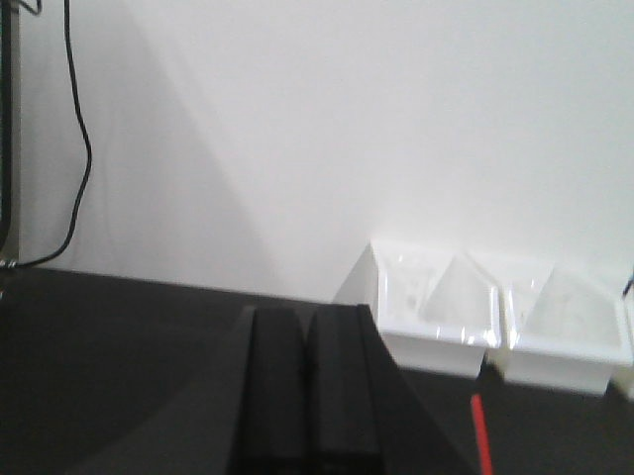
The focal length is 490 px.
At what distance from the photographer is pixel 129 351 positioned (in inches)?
23.64

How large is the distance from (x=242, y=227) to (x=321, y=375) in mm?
771

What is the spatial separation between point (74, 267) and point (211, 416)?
892 mm

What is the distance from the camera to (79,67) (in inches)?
32.19

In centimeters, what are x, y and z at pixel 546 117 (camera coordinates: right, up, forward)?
(38.7, 16.2, 79.6)

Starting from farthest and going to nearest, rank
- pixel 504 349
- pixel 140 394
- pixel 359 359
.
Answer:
pixel 504 349 > pixel 140 394 > pixel 359 359

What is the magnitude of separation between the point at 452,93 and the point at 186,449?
80.9 cm

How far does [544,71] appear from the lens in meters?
0.785

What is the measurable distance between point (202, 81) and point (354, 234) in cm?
36.1

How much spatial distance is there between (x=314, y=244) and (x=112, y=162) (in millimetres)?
373

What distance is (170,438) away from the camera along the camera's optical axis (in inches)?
2.65

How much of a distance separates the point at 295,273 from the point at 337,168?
7.76 inches

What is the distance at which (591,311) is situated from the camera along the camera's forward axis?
2.221ft

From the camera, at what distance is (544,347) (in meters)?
0.613

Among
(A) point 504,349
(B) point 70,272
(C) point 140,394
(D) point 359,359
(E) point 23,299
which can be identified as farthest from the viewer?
(B) point 70,272

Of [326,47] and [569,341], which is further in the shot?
[326,47]

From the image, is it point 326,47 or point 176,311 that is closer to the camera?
point 176,311

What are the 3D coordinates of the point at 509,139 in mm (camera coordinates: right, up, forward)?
(331, 128, 804)

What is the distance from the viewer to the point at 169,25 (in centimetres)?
80.1

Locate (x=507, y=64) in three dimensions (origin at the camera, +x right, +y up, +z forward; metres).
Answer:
(0.321, 0.244, 0.786)

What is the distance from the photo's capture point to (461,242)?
836 millimetres

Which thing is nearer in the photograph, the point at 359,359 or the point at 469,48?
the point at 359,359

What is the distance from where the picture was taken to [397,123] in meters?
0.809
